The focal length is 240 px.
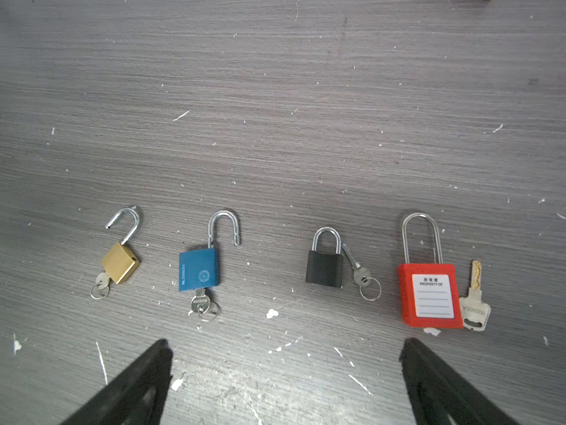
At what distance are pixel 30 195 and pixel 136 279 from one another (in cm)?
19.5

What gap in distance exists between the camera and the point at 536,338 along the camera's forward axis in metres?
0.179

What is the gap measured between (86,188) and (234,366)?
0.262 metres

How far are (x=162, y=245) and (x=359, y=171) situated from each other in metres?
0.218

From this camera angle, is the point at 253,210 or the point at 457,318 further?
the point at 253,210

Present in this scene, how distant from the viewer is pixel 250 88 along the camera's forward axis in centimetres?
28.9

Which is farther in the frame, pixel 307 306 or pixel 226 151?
pixel 226 151

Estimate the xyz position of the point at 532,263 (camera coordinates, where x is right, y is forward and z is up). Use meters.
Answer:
(0.208, 0.192, -0.040)

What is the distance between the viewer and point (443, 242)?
0.685ft

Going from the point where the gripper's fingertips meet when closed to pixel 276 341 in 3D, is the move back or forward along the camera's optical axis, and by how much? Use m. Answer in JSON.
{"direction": "forward", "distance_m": 0.120}

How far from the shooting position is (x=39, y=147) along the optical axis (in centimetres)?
32.7

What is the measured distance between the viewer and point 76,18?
0.382 metres

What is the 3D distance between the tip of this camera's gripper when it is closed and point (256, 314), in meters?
0.137

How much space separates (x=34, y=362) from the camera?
0.251 metres

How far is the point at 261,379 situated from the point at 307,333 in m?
0.055

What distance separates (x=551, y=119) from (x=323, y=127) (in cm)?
21.3

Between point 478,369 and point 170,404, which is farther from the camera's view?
point 170,404

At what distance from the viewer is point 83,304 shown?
25.7 cm

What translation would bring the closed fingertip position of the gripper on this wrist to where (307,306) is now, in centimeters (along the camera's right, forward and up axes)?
(2.2, 12.2, -2.9)

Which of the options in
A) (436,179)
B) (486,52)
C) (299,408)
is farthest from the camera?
(486,52)

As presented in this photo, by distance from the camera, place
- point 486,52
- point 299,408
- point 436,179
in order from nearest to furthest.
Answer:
point 299,408, point 436,179, point 486,52

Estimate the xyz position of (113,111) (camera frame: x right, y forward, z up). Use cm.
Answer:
(-22.1, 31.9, 12.4)

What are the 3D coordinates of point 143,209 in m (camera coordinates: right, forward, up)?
(-0.157, 0.273, 0.003)

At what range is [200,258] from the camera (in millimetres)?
232

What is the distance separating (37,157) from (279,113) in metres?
0.325

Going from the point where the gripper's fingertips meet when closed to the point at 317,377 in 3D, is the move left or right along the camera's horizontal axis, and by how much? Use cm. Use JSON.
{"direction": "right", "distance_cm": 2.8}

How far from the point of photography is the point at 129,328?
24.1cm
